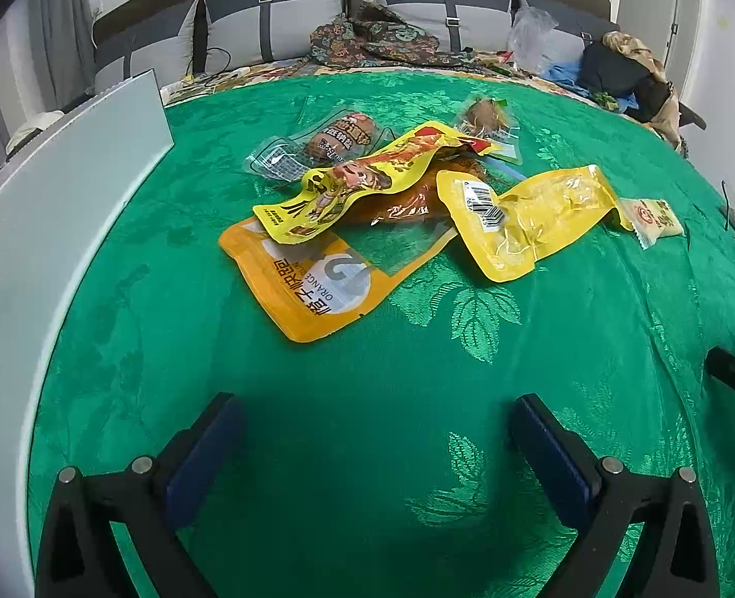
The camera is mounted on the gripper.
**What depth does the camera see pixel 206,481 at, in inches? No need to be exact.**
3 inches

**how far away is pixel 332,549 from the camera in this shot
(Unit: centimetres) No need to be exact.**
8 centimetres

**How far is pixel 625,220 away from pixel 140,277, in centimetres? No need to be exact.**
33 centimetres

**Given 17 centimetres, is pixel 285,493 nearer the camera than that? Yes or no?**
Yes

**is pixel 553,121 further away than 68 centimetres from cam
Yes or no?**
No

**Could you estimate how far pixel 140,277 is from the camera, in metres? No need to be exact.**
0.16 metres

